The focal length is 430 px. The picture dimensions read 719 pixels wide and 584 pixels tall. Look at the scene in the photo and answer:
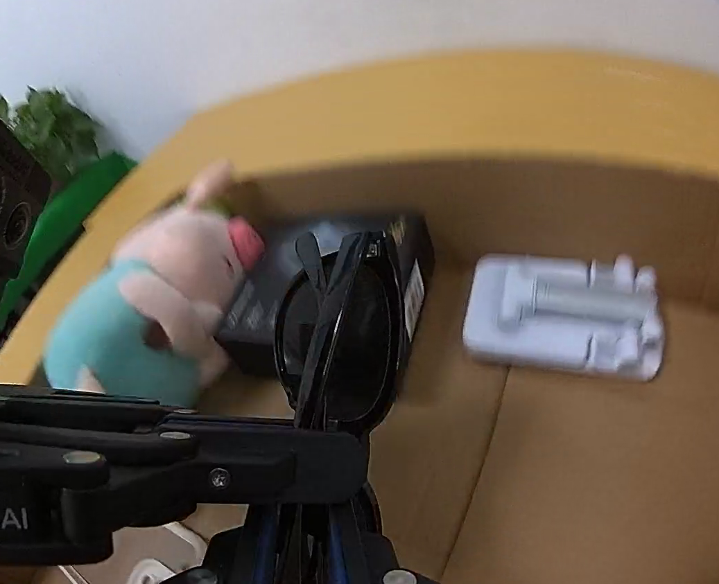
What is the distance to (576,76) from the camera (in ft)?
1.490

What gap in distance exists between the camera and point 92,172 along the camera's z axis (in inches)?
38.45

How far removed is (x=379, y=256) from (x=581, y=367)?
0.433ft

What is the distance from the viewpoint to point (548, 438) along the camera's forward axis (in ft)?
0.587

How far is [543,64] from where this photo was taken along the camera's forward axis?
1.652 feet

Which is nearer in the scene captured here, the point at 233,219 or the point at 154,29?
the point at 233,219

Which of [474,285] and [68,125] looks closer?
[474,285]

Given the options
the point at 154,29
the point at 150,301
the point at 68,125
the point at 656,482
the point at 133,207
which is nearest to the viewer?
the point at 656,482

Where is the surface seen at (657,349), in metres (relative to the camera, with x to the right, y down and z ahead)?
(0.158, 0.020, 0.184)

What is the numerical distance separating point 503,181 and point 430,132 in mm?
216

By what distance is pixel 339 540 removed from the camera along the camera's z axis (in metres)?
0.079

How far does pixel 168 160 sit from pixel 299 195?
1.703 feet

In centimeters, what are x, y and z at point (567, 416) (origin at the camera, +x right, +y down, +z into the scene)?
(10.3, 5.4, 18.3)

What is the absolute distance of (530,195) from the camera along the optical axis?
0.764 ft

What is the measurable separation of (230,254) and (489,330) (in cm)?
15.2

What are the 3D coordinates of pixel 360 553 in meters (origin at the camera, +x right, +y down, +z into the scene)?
(0.001, 0.053, 0.076)

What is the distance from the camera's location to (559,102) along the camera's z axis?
0.409 metres

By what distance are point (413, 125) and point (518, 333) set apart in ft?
1.021

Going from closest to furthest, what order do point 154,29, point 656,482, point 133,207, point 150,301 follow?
point 656,482
point 150,301
point 133,207
point 154,29

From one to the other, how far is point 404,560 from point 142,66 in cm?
104.4

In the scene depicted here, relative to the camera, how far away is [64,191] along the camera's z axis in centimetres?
96.7

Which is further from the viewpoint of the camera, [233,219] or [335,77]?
[335,77]

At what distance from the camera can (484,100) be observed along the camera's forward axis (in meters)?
0.452
